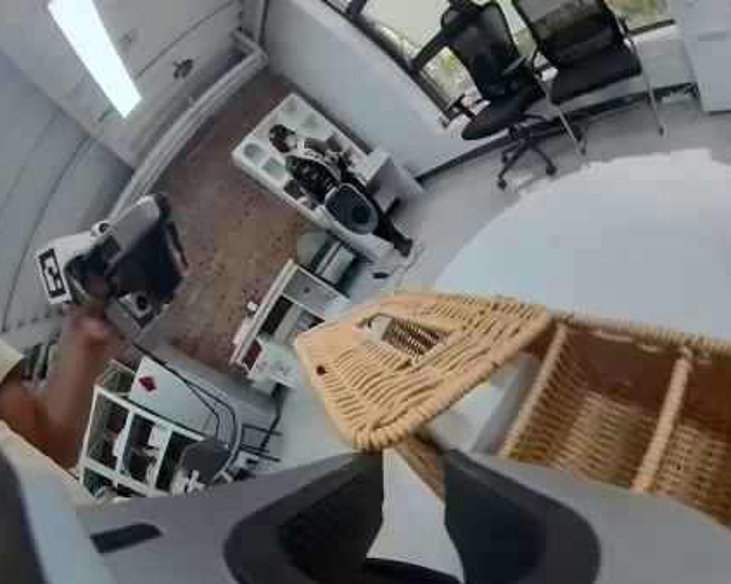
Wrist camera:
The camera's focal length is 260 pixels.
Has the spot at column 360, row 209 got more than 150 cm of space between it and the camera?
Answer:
Yep.
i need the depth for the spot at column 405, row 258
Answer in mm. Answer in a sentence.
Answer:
The spot at column 405, row 258 lies at roughly 2349 mm from the camera.
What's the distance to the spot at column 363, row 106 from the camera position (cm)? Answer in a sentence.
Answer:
The spot at column 363, row 106 is at a depth of 278.9 cm.
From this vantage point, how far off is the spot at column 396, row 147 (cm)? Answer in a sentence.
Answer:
From the lens, the spot at column 396, row 147 is about 311.8 cm away.
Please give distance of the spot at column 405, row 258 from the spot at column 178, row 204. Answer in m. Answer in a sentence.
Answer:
The actual distance between the spot at column 405, row 258 and the spot at column 178, row 204 is close to 2.646 m.
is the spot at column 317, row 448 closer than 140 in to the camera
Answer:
Yep.
